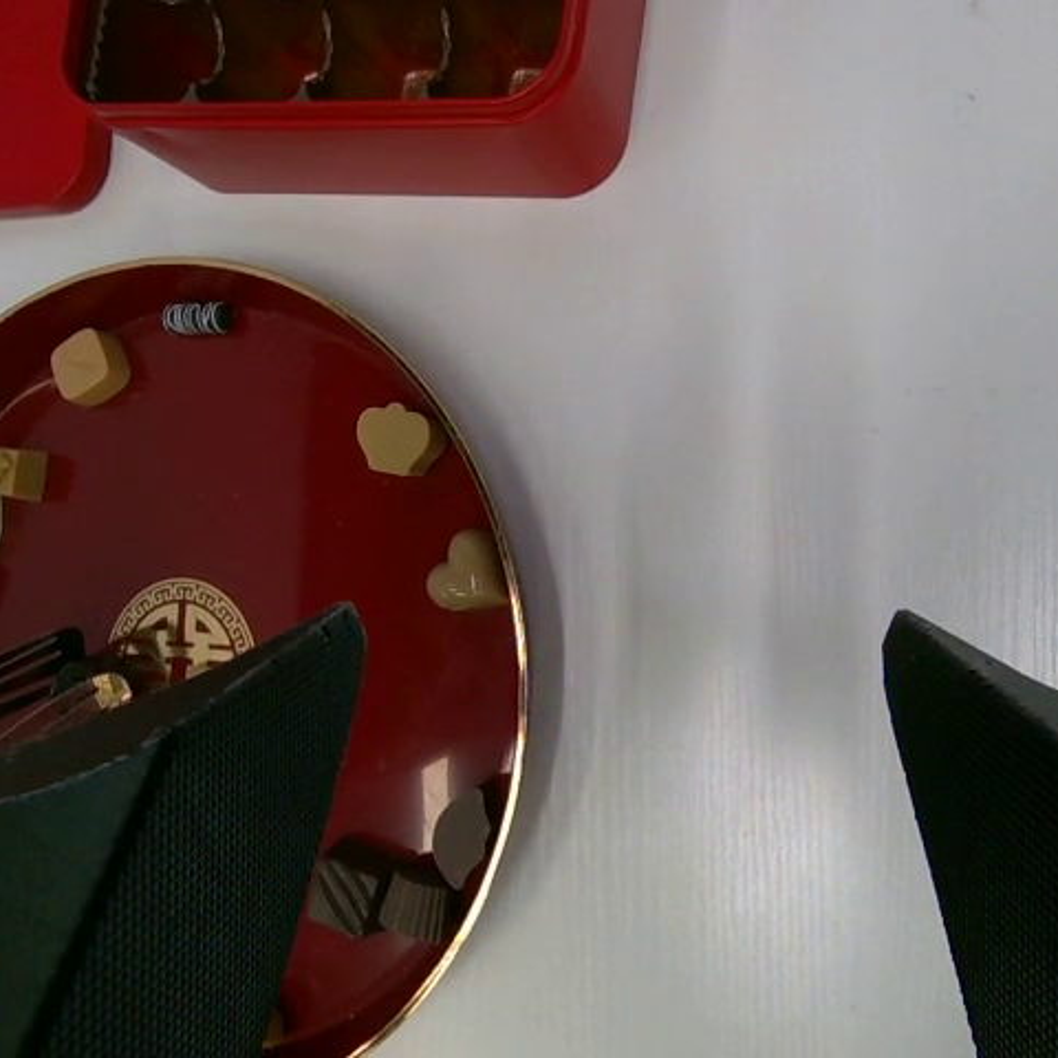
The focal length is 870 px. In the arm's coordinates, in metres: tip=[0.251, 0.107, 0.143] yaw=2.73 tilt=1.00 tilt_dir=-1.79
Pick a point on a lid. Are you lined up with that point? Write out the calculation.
Lid: pixel (18, 144)
Going straight down, the gripper lands at: (743, 622)
Offset right in the image ≈ -0.302 m
Offset up in the image ≈ 0.194 m
Image right, in the arm's axes = (cos(yaw), sin(yaw)) = (cos(2.73), sin(2.73)) = (-0.916, 0.400)
Image up, in the arm's axes = (-sin(yaw), cos(yaw)) = (-0.400, -0.916)
Move = offset right * image right + offset up * image up = -0.302 * (-0.916, 0.400) + 0.194 * (-0.400, -0.916) = (0.199, -0.299) m
Target = tip + move = (0.251, 0.107) + (0.199, -0.299) = (0.450, -0.192) m
Length of the move = sqrt(0.199^2 + (-0.299)^2) = 0.359 m
Lined up (within 0.02 m)? 0.359 >= 0.02, so no
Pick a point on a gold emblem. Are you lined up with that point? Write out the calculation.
Gold emblem: pixel (184, 622)
Going straight down, the gripper lands at: (743, 622)
Offset right in the image ≈ -0.212 m
Offset up in the image ≈ -0.004 m
Image right, in the arm's axes = (cos(yaw), sin(yaw)) = (cos(2.73), sin(2.73)) = (-0.916, 0.400)
Image up, in the arm's axes = (-sin(yaw), cos(yaw)) = (-0.400, -0.916)
Move = offset right * image right + offset up * image up = -0.212 * (-0.916, 0.400) + (-0.004) * (-0.400, -0.916) = (0.196, -0.081) m
Target = tip + move = (0.251, 0.107) + (0.196, -0.081) = (0.447, 0.026) m
Length of the move = sqrt(0.196^2 + (-0.081)^2) = 0.212 m
Lined up (within 0.02 m)? 0.212 >= 0.02, so no
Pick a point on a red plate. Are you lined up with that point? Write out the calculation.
Red plate: pixel (223, 474)
Going straight down, the gripper lands at: (743, 622)
Offset right in the image ≈ -0.196 m
Offset up in the image ≈ 0.052 m
Image right, in the arm's axes = (cos(yaw), sin(yaw)) = (cos(2.73), sin(2.73)) = (-0.916, 0.400)
Image up, in the arm's axes = (-sin(yaw), cos(yaw)) = (-0.400, -0.916)
Move = offset right * image right + offset up * image up = -0.196 * (-0.916, 0.400) + 0.052 * (-0.400, -0.916) = (0.159, -0.126) m
Target = tip + move = (0.251, 0.107) + (0.159, -0.126) = (0.410, -0.019) m
Length of the move = sqrt(0.159^2 + (-0.126)^2) = 0.203 m
Lined up (within 0.02 m)? 0.203 >= 0.02, so no
